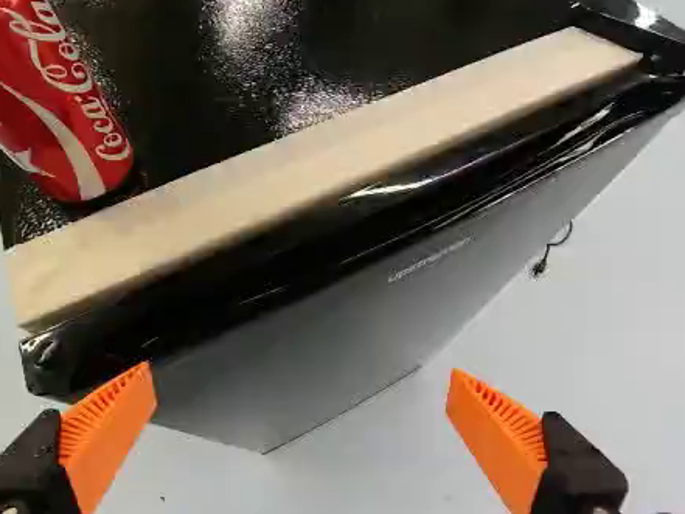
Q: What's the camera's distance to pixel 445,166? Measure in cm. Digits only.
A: 24.5
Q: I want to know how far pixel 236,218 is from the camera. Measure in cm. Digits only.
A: 20.6
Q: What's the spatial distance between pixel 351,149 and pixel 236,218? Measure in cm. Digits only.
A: 8.3
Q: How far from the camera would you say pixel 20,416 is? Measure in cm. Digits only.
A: 82.0
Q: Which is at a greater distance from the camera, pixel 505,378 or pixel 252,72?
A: pixel 505,378
